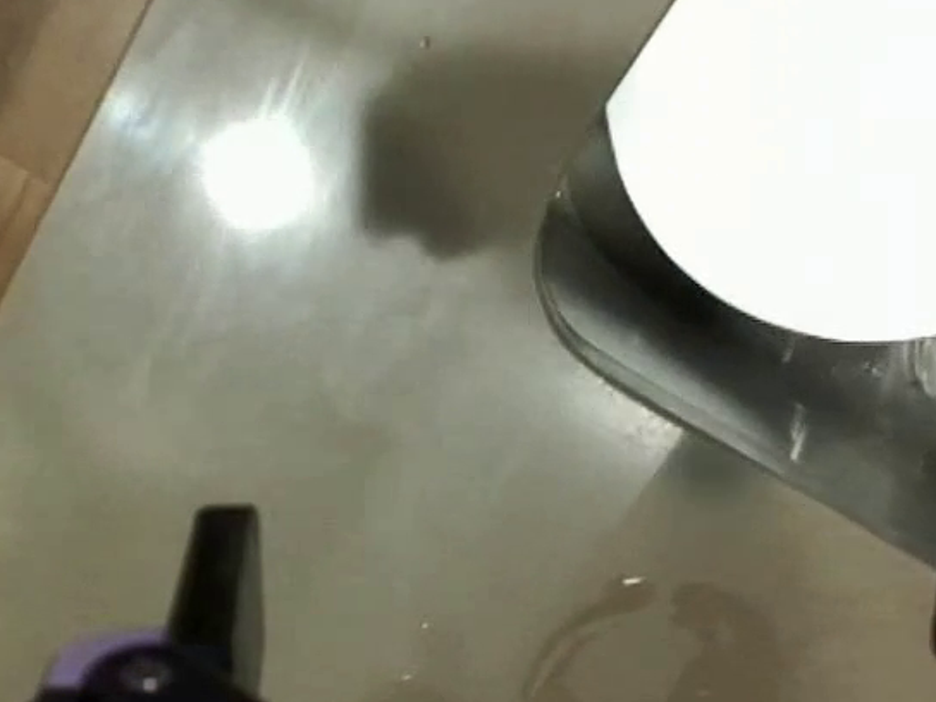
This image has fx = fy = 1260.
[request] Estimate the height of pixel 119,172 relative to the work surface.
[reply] Its height is 0.000 m.
